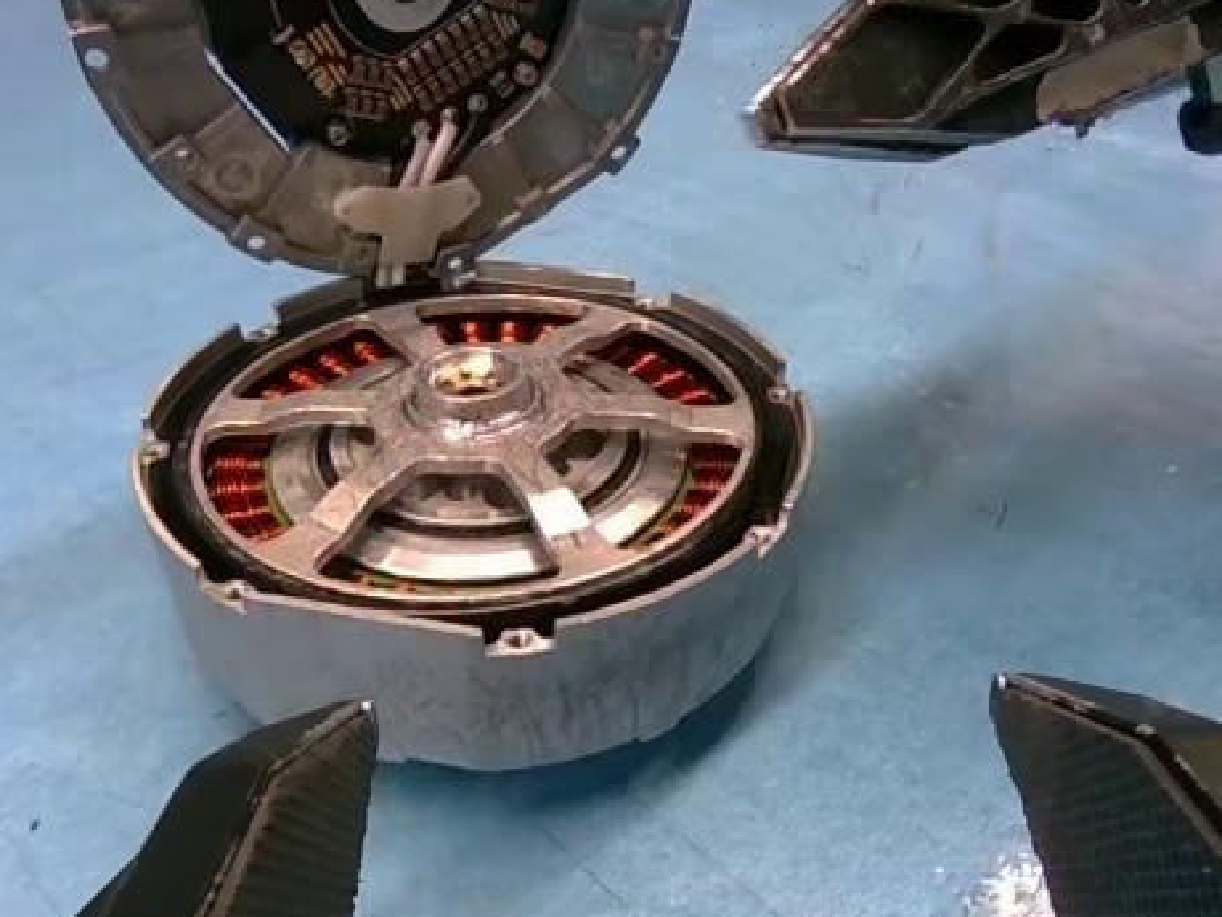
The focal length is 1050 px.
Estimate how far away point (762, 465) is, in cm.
13.9
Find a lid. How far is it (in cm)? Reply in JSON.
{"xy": [359, 104], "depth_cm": 15.2}
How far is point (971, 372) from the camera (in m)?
0.215
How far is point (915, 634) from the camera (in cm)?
16.1
